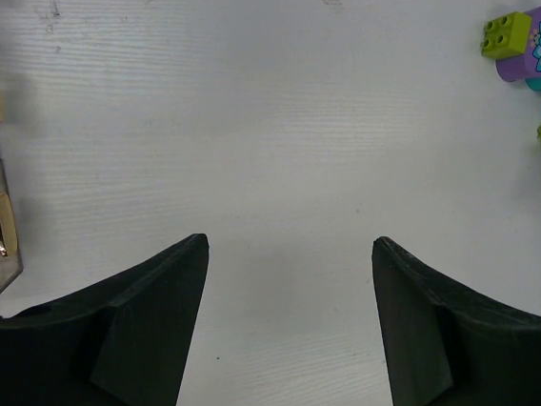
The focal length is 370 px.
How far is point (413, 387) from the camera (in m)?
0.093
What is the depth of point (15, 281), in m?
0.252
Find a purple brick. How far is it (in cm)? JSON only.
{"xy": [519, 67], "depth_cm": 33.5}
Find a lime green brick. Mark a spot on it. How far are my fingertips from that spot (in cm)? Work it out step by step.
Where the fingertips would meet: at (287, 243), depth ≈ 14.9 cm
Lime green brick: at (507, 32), depth ≈ 32.1 cm
Ahead = object depth - fingertip depth = 32.1 - 14.9 = 17.2 cm
Right of the fingertips ≈ 18.6 cm
Down from the fingertips ≈ -16.4 cm
Distance = √(ahead² + right² + down²) = √(17.2² + 18.6² + (-16.4)²) = 30.2 cm
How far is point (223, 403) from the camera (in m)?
0.317
